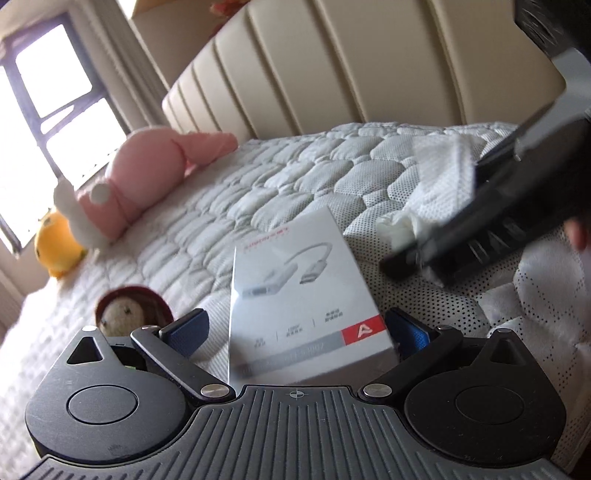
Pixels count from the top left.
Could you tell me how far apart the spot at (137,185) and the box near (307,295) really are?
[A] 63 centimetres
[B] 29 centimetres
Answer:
A
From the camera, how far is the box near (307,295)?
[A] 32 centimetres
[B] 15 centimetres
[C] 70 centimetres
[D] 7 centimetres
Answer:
B
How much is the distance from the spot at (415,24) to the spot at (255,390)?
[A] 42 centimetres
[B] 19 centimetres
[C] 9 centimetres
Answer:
A
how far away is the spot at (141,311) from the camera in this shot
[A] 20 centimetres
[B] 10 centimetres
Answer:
A
